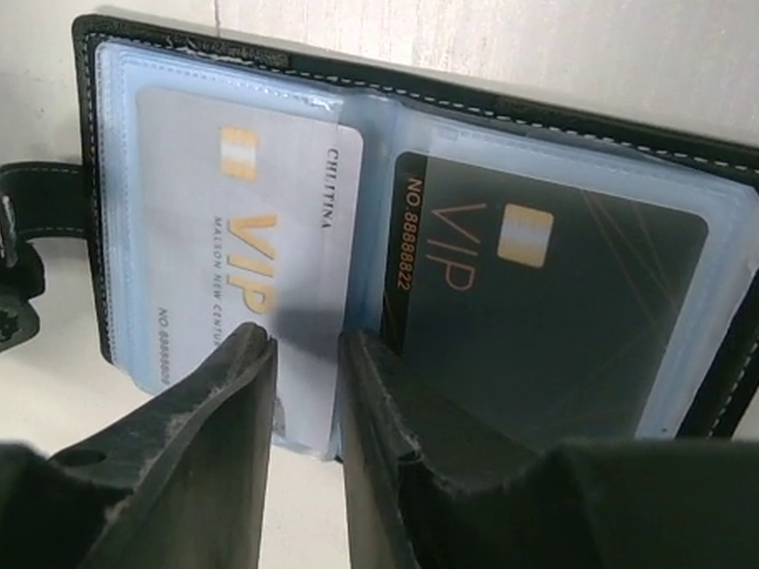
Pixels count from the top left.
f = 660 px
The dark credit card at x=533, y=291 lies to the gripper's right.
